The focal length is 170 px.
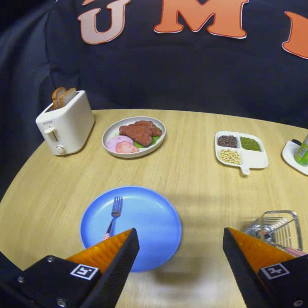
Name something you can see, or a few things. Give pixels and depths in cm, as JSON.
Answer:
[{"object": "round table", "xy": [188, 180], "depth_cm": 38.3}]

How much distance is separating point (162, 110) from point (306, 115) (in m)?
0.696

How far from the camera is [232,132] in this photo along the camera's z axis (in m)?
0.527

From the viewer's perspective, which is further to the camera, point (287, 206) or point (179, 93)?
point (179, 93)

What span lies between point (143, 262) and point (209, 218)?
0.164m

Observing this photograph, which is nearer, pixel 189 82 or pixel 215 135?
pixel 215 135

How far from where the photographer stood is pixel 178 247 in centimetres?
26.0

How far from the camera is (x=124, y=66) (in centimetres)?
65.7

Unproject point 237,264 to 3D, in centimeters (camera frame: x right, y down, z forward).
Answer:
(5.3, 8.6, 7.9)

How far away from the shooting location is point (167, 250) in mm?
248

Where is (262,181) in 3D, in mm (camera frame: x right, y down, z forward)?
(269, 77, 350)

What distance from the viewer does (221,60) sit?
0.515 meters

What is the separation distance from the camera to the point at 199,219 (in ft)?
0.986

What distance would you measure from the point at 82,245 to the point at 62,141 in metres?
0.342

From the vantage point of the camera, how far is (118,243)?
0.361 feet

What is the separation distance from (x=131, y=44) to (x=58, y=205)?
715 mm

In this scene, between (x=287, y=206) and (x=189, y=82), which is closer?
(x=287, y=206)

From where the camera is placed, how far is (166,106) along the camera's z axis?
75.0cm
